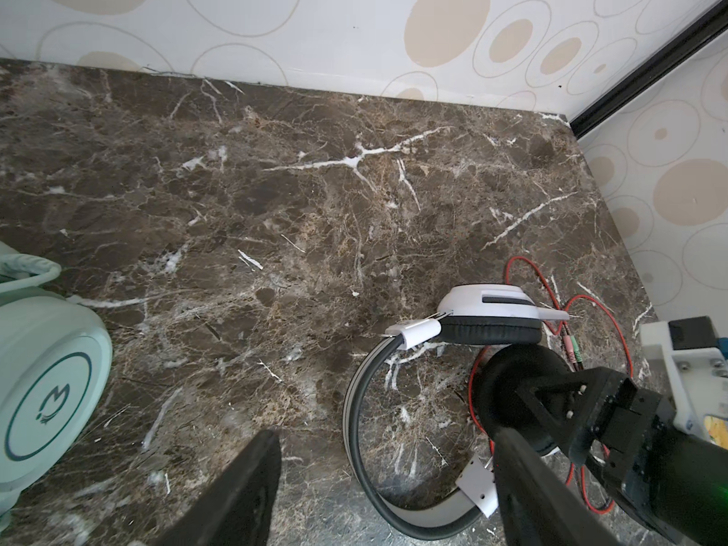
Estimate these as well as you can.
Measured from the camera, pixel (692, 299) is 503 millimetres away.
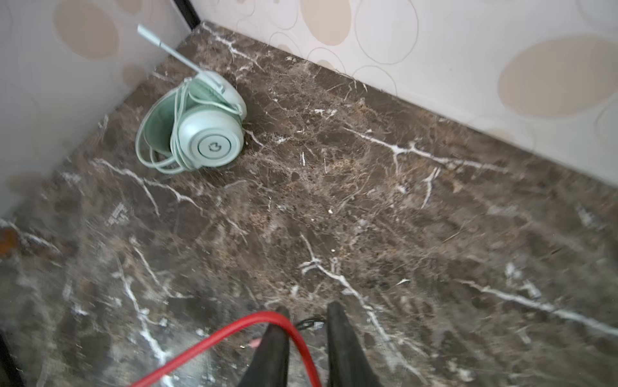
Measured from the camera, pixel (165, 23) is 577 millimetres away.
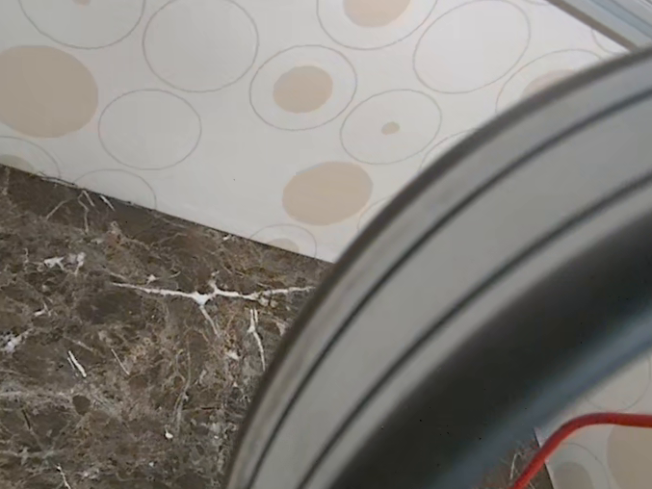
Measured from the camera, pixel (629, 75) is 76 millimetres away.
